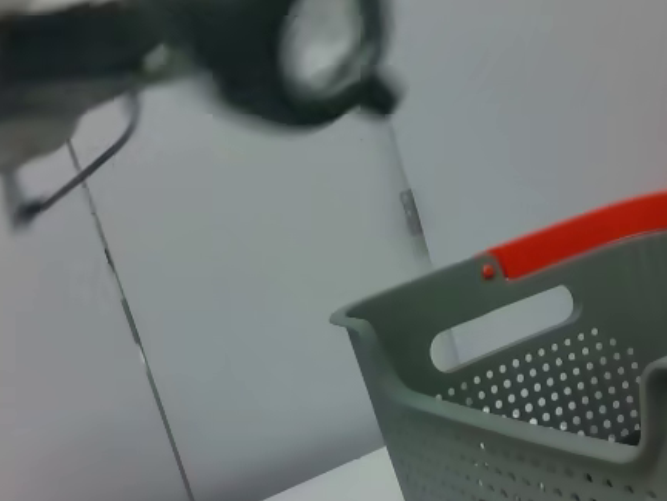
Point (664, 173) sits 64 cm from the camera.
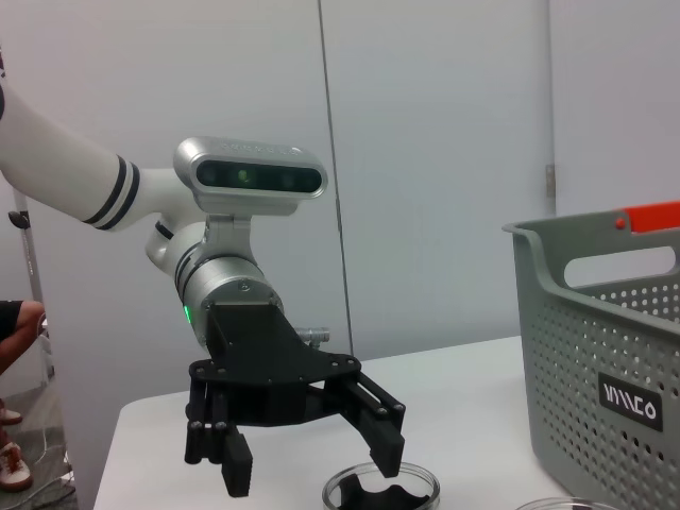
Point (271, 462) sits 60 cm from the camera.
